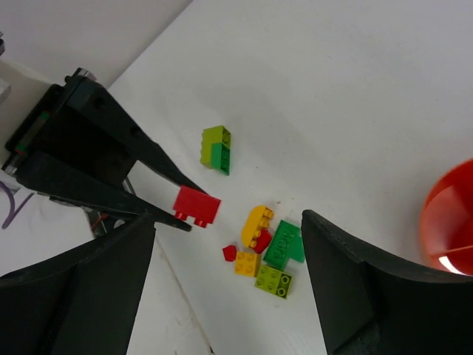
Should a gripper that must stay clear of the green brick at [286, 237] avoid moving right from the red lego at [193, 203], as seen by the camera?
Yes.

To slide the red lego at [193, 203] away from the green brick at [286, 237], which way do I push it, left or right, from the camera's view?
Left.

